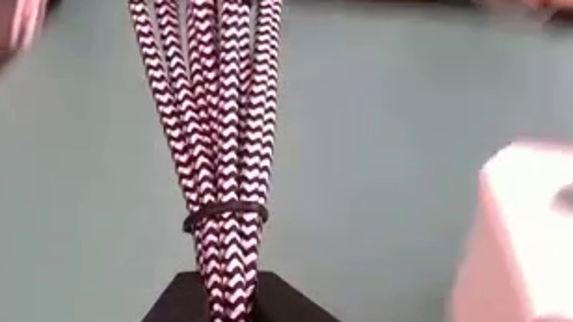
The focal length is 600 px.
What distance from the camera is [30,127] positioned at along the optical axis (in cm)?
39.3

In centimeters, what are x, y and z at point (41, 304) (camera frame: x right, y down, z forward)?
(-11.6, 6.8, 27.2)

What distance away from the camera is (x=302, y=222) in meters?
0.35

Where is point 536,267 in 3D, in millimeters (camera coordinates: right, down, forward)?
(123, 54, 325)

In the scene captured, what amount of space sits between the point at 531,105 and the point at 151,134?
11.49 inches

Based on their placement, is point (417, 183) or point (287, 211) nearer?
point (287, 211)

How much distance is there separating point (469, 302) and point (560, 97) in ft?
0.99

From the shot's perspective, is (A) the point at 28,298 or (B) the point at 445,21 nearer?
(A) the point at 28,298

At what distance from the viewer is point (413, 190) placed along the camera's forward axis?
1.287 ft

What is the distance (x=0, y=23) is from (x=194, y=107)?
0.50 m

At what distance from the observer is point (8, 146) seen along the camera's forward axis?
0.37 meters

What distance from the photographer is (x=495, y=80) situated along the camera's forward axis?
529 millimetres

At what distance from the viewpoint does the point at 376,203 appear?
37.6cm

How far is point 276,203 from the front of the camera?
0.36 m

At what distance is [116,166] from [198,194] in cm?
28.1

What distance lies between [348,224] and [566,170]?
11.2 centimetres

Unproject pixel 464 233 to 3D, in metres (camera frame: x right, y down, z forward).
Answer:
(0.098, 0.042, 0.364)

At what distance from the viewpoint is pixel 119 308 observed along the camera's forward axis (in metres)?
0.28

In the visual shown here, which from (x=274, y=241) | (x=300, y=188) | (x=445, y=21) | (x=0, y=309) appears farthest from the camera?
(x=445, y=21)

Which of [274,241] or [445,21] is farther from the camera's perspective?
[445,21]

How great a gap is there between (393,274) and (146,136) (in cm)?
18.3

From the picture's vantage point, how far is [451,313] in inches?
12.21

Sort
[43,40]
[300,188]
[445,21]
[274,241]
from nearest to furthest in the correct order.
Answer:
1. [274,241]
2. [300,188]
3. [43,40]
4. [445,21]
